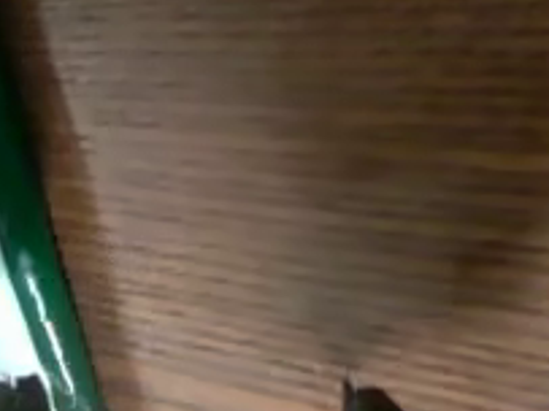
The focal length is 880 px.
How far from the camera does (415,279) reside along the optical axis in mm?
99

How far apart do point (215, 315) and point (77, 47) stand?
0.126 feet

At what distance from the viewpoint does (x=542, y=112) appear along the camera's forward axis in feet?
0.277

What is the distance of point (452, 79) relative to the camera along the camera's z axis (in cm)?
8.6

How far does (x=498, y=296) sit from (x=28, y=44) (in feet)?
0.203

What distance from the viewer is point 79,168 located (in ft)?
0.368

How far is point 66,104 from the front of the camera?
10.8 cm

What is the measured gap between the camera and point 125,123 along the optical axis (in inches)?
4.15

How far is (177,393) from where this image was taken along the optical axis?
12.5cm

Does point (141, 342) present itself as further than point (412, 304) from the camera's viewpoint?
Yes

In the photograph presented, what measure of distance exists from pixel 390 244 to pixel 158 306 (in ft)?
0.118

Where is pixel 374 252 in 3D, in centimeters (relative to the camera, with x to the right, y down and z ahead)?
(1.1, 0.5, 10.0)

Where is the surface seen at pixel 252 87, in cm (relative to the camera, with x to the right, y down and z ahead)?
(-0.3, -1.3, 9.6)

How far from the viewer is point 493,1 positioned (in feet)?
0.265

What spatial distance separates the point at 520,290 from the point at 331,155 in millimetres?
24

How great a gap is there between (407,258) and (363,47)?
0.024 metres

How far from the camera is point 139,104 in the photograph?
0.103 meters

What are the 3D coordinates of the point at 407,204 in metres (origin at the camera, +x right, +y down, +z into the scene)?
(0.014, 0.000, 0.095)
